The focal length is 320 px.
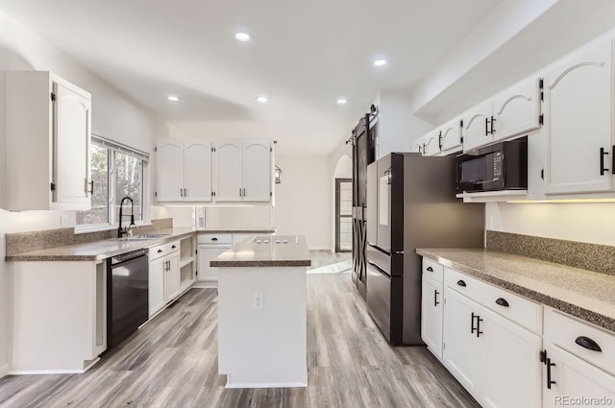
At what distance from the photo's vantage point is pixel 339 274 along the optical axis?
599cm

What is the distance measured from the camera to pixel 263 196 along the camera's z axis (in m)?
5.05

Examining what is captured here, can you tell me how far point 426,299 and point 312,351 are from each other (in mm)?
1102

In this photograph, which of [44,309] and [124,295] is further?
[124,295]

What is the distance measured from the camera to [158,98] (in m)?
4.08

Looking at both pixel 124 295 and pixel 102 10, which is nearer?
pixel 102 10

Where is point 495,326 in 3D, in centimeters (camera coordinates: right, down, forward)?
(106, 69, 179)

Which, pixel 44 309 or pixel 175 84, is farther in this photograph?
pixel 175 84

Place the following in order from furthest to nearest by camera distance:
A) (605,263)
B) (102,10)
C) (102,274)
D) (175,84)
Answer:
(175,84) → (102,274) → (102,10) → (605,263)

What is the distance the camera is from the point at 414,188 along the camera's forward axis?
283 centimetres

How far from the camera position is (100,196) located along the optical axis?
3.71m

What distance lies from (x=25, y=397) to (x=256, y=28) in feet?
10.1

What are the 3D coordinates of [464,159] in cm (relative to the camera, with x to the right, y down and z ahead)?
(127, -36, 255)

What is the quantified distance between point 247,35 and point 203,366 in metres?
2.71

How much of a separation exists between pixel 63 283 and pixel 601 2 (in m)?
3.96

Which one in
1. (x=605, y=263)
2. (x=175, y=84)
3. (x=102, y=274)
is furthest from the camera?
(x=175, y=84)

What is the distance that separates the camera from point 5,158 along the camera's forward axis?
2.32m

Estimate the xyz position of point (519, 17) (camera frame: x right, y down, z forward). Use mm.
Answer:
(1355, -1192, 2021)

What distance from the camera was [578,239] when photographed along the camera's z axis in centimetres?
198

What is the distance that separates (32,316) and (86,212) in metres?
1.28

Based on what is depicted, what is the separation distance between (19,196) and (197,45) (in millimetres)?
1804

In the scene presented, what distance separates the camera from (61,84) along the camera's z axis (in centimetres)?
247

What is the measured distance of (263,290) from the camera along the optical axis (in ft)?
7.44
